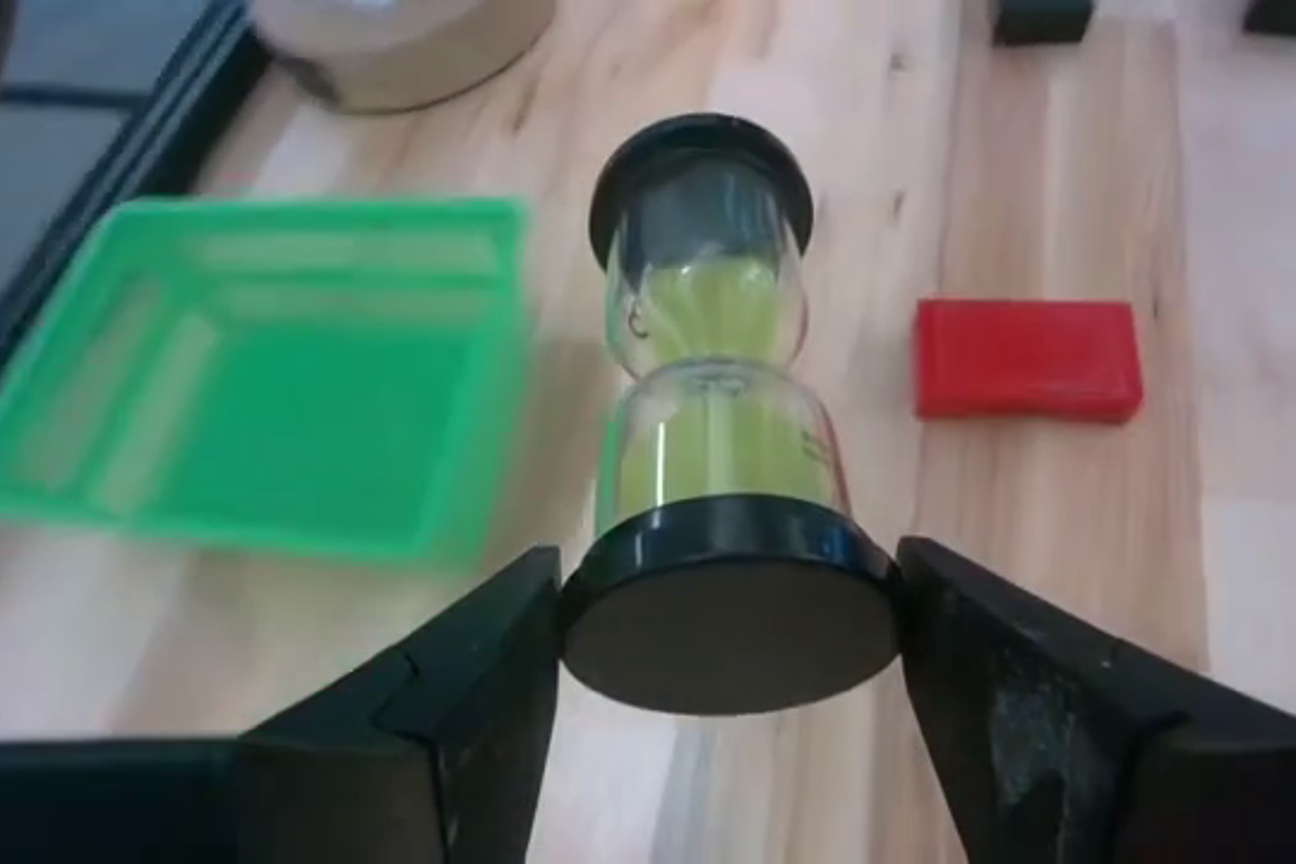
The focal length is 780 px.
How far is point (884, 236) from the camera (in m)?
0.276
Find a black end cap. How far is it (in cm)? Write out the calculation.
Location: (726, 615)
Endpoints: (562, 604), (894, 604)
Size in the image = 894 - 562 = 332 px
Real size ≈ 4.0 cm
Depth = focal length * real size / size in the image = 780 * 4.0 / 332 = 9.4 cm
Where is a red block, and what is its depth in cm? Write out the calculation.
Location: (1014, 356)
Endpoints: (915, 361), (1138, 361)
Size in the image = 1138 - 915 = 223 px
Real size ≈ 6.3 cm
Depth = focal length * real size / size in the image = 780 * 6.3 / 223 = 22.0 cm
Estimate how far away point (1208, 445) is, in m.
0.223
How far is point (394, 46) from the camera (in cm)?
32.3
